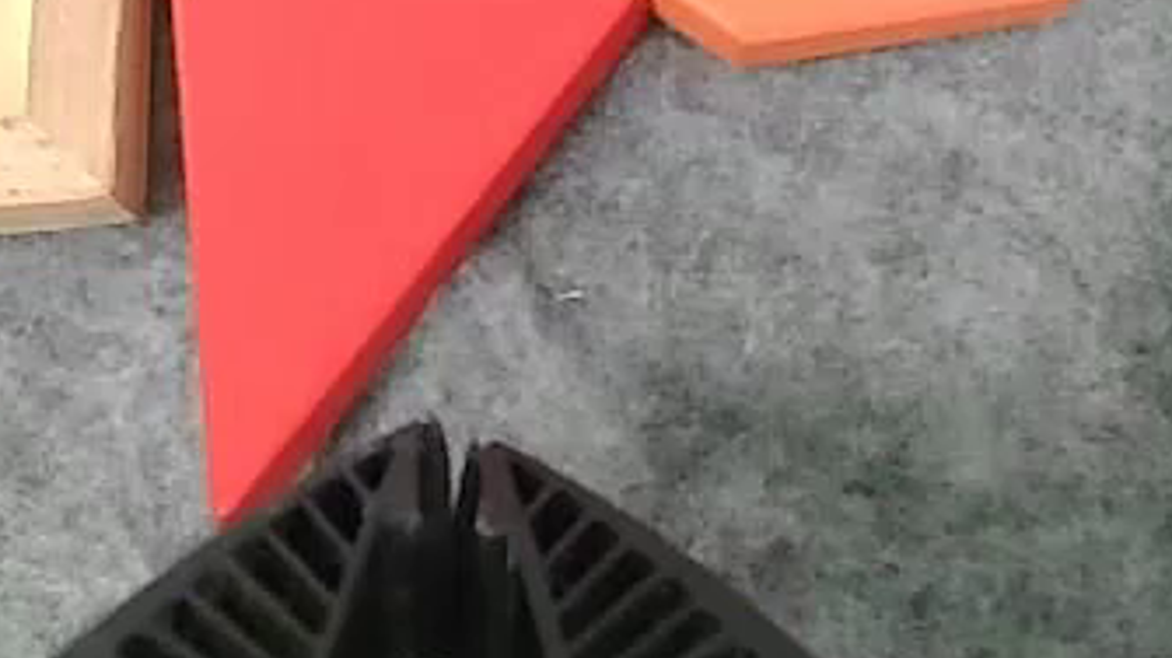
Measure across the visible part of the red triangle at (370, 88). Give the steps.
True span ~ 4.4 cm
Opposite edges: (179, 104), (608, 70)
Span in the image = sqrt((608 - 179)**2 + (104 - 70)**2) = 430 px
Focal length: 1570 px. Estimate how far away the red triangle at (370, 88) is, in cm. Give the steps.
Depth = focal length * true span / span in the image = 1570 * 4.4 / 430 = 16.1 cm
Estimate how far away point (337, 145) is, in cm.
15.8
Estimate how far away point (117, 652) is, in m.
0.100
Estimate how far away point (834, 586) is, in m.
0.151
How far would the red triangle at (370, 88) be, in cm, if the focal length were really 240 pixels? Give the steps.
Depth = focal length * true span / span in the image = 240 * 4.4 / 430 = 2.5 cm
